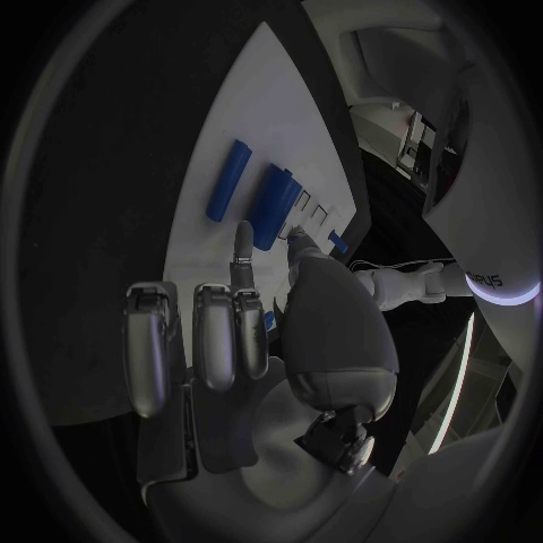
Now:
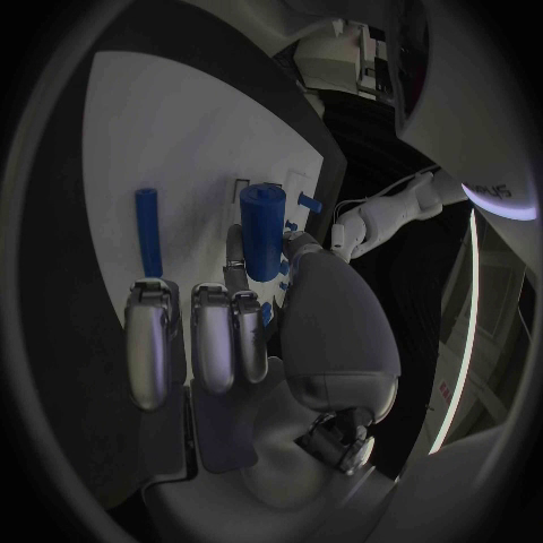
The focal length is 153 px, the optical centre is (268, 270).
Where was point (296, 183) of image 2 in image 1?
[333, 220]
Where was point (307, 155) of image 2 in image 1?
[346, 201]
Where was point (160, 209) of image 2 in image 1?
[246, 171]
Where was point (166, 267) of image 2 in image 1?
[227, 220]
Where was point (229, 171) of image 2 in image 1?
[297, 178]
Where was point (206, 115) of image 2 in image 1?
[300, 128]
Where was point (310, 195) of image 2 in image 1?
[339, 235]
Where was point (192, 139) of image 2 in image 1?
[287, 138]
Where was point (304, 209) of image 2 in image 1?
[331, 244]
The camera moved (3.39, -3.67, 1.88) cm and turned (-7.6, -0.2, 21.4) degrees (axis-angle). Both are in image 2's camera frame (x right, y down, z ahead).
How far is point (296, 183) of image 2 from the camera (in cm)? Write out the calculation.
Match in image 1: (333, 220)
Lens distortion: too large to triangulate
Depth by eye ≈ 23.4 cm
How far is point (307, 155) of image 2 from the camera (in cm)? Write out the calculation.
Match in image 1: (346, 201)
Lens distortion: too large to triangulate
Depth by eye ≈ 23.8 cm
